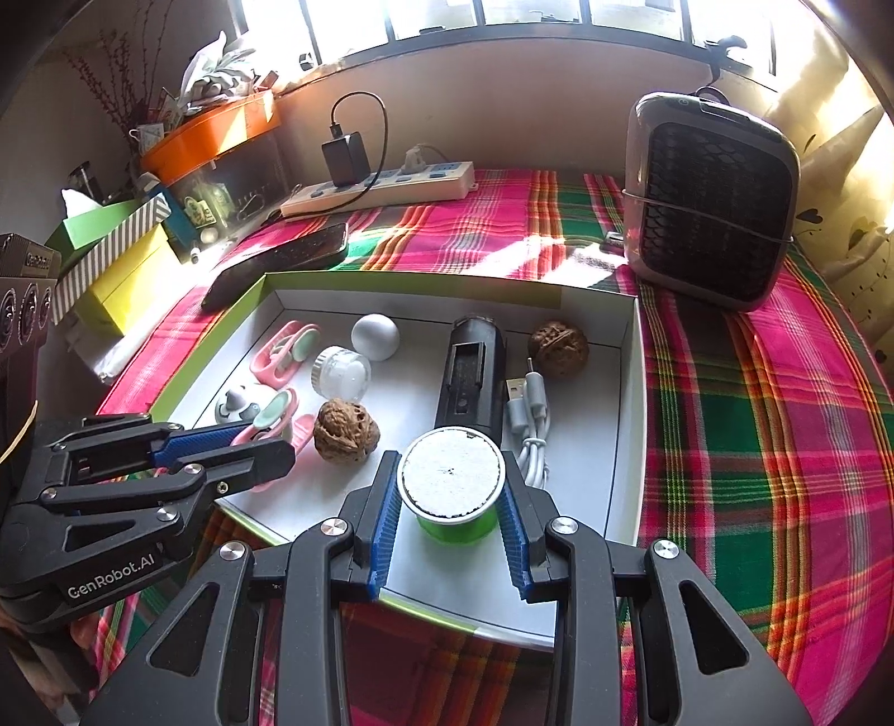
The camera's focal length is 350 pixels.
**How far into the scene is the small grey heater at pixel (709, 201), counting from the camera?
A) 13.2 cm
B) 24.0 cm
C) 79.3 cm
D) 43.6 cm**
A)

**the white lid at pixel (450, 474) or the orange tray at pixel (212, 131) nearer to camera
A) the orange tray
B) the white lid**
B)

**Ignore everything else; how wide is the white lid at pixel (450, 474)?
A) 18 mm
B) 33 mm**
B)

